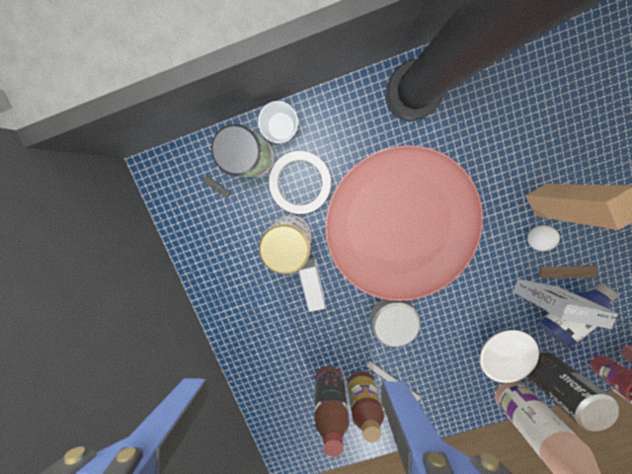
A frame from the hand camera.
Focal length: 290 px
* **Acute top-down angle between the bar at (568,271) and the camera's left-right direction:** 1°
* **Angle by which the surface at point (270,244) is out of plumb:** 90°
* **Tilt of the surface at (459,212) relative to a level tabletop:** 23°
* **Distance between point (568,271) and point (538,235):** 114 mm
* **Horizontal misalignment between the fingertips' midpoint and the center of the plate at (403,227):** 155 mm
